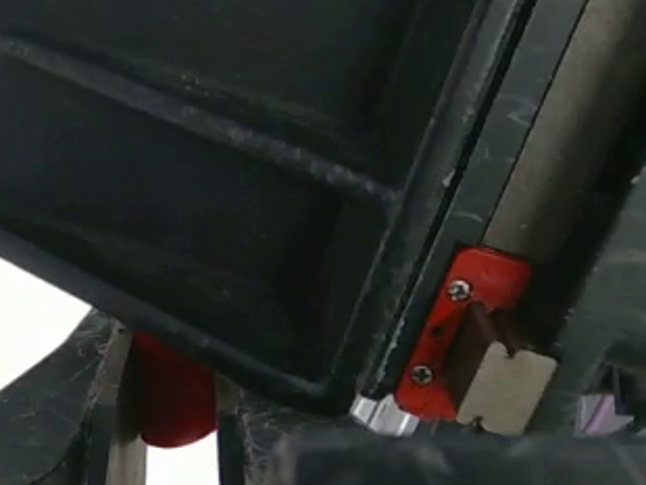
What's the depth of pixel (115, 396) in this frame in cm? ~9.1 centimetres
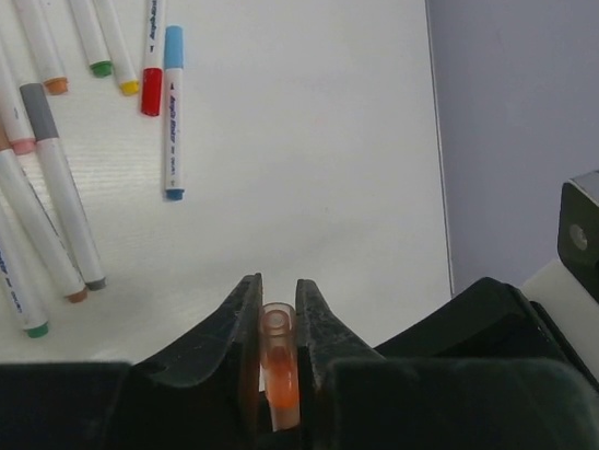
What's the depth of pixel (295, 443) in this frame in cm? ~14.2 centimetres
